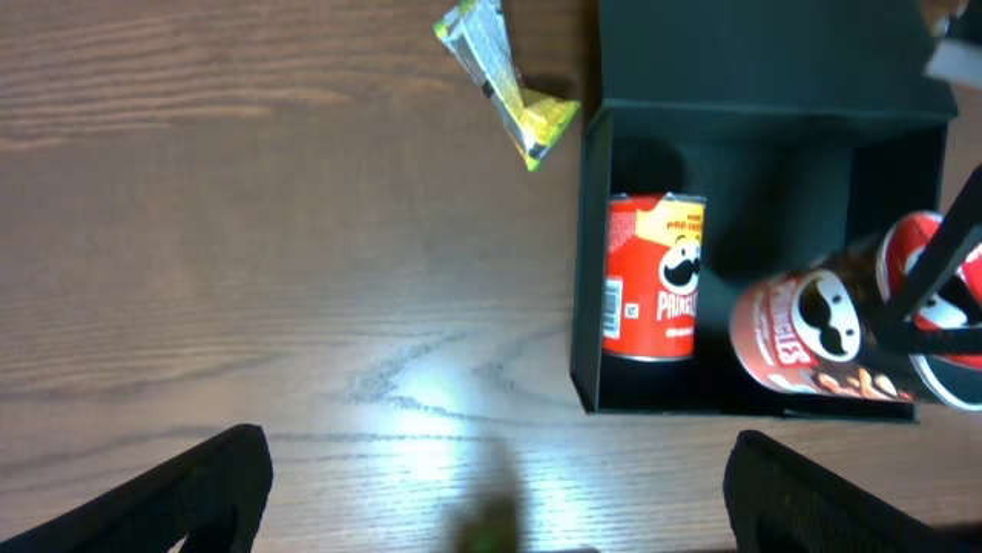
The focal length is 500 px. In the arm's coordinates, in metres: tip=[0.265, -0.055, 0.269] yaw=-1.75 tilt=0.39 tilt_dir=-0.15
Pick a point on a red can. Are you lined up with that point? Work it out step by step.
Red can: at (655, 220)
Spot straight below the gripper: (496, 299)
Gap right in the picture: about 0.094 m
Gap up in the picture: about 0.057 m
Picture right, in the arm's axes = (cos(yaw), sin(yaw)) = (cos(-1.75), sin(-1.75)) = (-0.178, -0.984)
Picture up, in the arm's axes = (-sin(yaw), cos(yaw)) = (0.984, -0.178)
Move = gap right * picture right + gap up * picture up = 0.094 * (-0.178, -0.984) + 0.057 * (0.984, -0.178) = (0.039, -0.103) m
Target = tip + move = (0.265, -0.055) + (0.039, -0.103) = (0.304, -0.158) m
Distance to move = sqrt(0.039^2 + (-0.103)^2) = 0.110 m
Lined up (within 0.02 m)? 0.110 >= 0.02, so no
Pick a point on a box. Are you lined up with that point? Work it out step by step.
Box: at (775, 112)
Spot straight below the gripper: (496, 299)
Gap right in the picture: about 0.157 m
Gap up in the picture: about 0.117 m
Picture right, in the arm's axes = (cos(yaw), sin(yaw)) = (cos(-1.75), sin(-1.75)) = (-0.178, -0.984)
Picture up, in the arm's axes = (-sin(yaw), cos(yaw)) = (0.984, -0.178)
Move = gap right * picture right + gap up * picture up = 0.157 * (-0.178, -0.984) + 0.117 * (0.984, -0.178) = (0.087, -0.175) m
Target = tip + move = (0.265, -0.055) + (0.087, -0.175) = (0.352, -0.230) m
Distance to move = sqrt(0.087^2 + (-0.175)^2) = 0.195 m
Lined up (within 0.02 m)? 0.195 >= 0.02, so no
